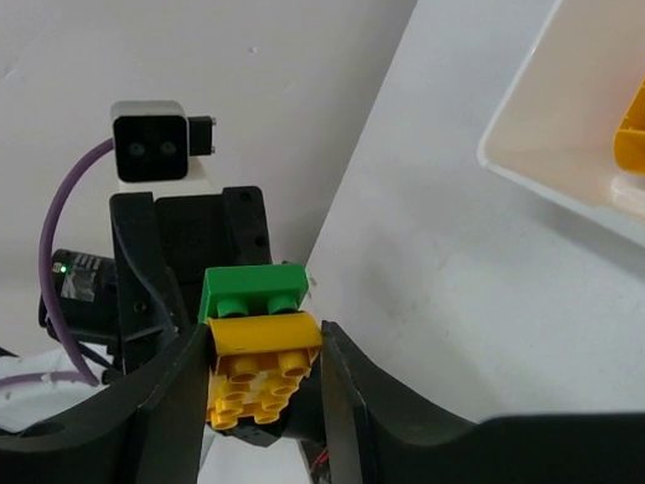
[request] What's the fingertip-to-target distance if the target is the green lego at (272, 289)? No need to be exact.
[reply] 13 mm
[request] How far must the fingertips go to be at the yellow lego at (266, 353)? No need to be exact.
[reply] 7 mm
